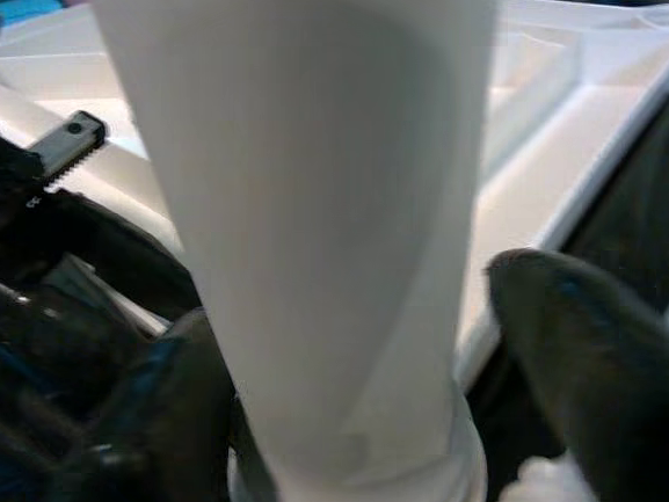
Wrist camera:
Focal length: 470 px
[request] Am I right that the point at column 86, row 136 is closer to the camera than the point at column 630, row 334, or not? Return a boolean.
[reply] False
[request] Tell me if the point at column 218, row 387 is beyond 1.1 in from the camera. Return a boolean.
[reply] True
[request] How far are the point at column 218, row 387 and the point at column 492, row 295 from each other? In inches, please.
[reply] 2.1 in.
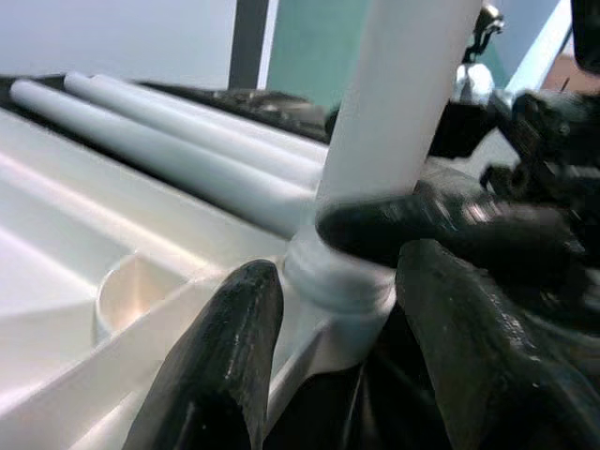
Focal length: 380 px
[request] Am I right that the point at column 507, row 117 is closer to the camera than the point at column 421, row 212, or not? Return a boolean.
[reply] False
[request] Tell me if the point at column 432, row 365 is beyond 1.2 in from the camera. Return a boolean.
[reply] True
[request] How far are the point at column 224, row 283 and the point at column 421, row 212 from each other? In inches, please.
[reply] 2.2 in.
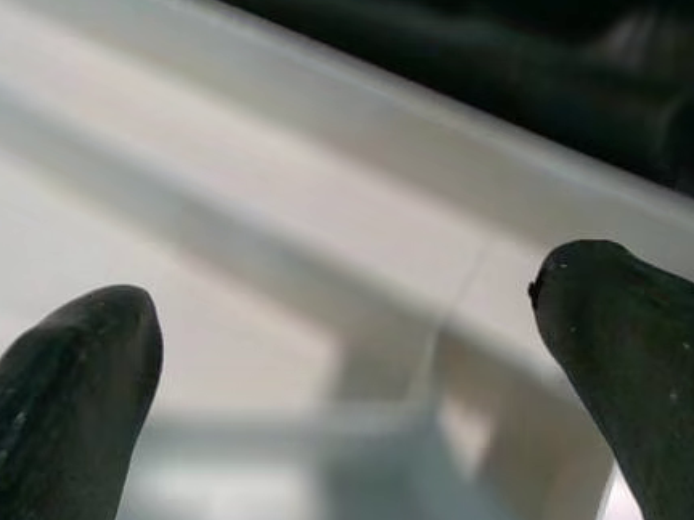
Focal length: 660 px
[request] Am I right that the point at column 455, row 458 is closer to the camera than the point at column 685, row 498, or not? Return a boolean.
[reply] False
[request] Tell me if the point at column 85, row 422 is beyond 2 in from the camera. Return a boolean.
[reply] True
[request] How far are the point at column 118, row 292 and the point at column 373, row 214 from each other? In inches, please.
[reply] 3.1 in.
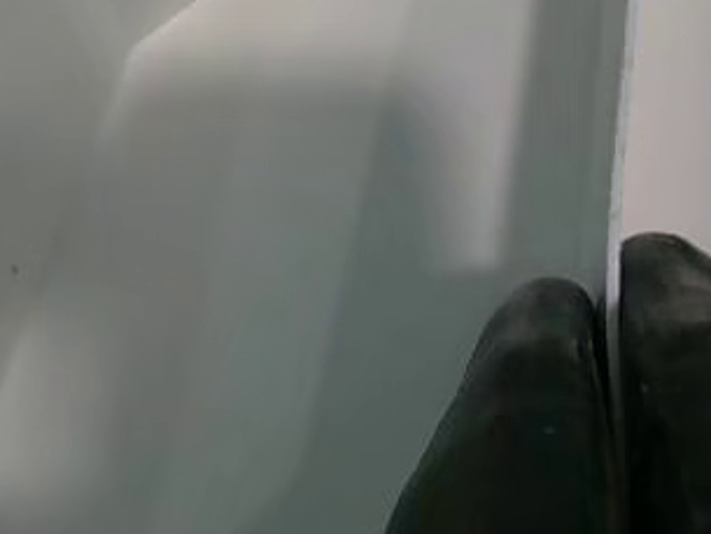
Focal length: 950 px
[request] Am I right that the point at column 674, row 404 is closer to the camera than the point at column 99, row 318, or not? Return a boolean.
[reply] True
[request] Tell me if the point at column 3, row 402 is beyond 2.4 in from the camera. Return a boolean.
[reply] True
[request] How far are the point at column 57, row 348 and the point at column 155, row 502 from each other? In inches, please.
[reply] 1.0 in.
